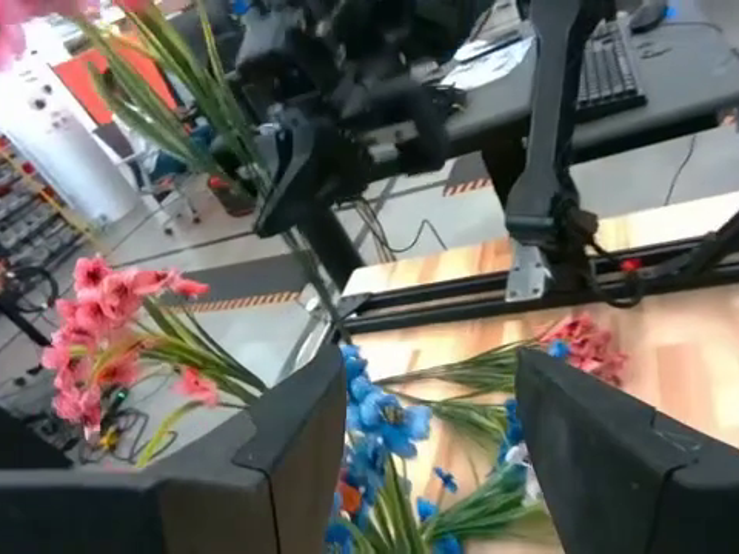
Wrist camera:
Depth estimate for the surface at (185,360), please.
Approximately 36.8 cm
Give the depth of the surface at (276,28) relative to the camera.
Approximately 30.6 cm
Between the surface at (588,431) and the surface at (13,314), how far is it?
Approximately 368.7 cm
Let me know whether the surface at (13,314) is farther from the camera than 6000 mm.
No
